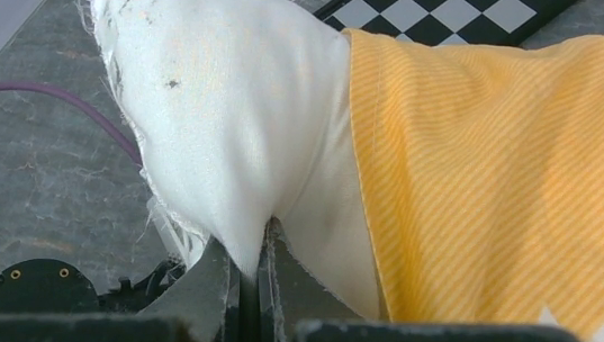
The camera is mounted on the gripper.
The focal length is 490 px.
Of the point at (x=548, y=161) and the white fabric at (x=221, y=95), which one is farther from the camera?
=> point at (x=548, y=161)
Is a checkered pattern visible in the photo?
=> Yes, it is.
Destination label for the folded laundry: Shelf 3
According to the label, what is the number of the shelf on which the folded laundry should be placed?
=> The folded laundry should be placed on shelf 3.
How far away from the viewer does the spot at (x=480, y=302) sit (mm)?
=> 138
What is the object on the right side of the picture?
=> A yellow striped cloth
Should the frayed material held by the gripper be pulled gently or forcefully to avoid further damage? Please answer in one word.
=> Gently
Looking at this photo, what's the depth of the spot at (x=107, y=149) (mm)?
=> 549
